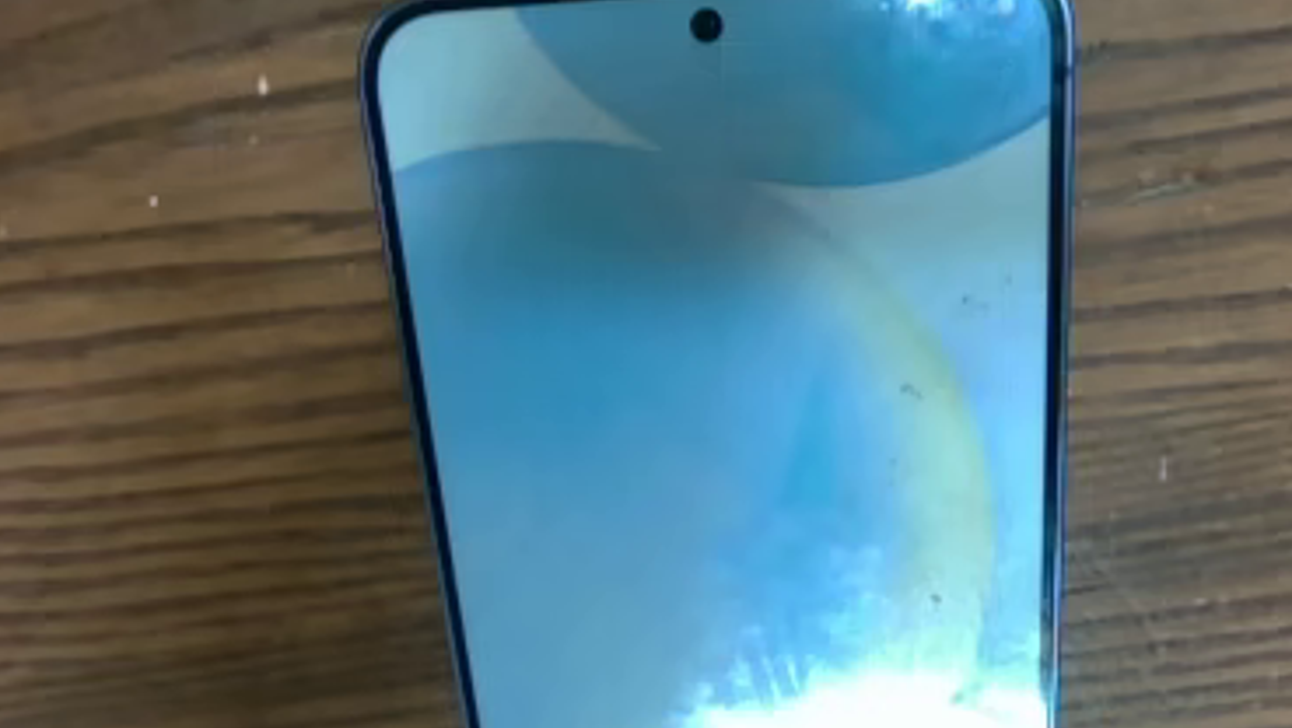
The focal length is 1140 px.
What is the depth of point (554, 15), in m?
0.119
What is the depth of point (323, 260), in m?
0.136
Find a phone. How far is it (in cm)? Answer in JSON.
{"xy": [723, 166], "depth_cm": 12.3}
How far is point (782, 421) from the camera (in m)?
0.133
